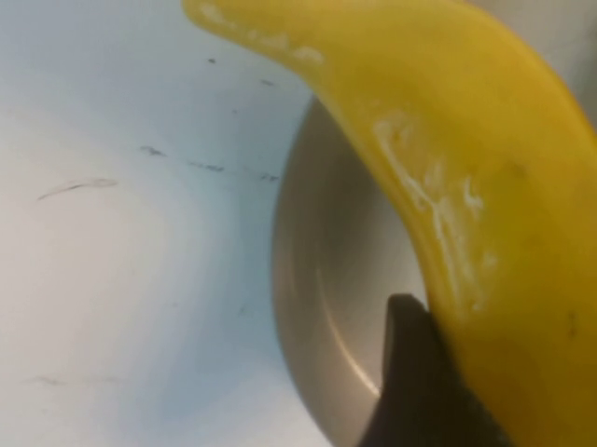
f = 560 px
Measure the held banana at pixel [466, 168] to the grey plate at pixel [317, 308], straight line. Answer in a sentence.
The straight-line distance between the held banana at pixel [466, 168] and the grey plate at pixel [317, 308] is 7.8 centimeters.
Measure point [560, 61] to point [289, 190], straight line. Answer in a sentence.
The straight-line distance between point [560, 61] and point [289, 190] is 7.7 centimeters.
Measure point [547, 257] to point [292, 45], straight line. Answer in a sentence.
The straight-line distance between point [547, 257] and point [292, 45] is 6.3 centimeters.
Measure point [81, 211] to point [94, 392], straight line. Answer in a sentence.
The straight-line distance between point [81, 211] and point [94, 392] is 6.3 centimeters.
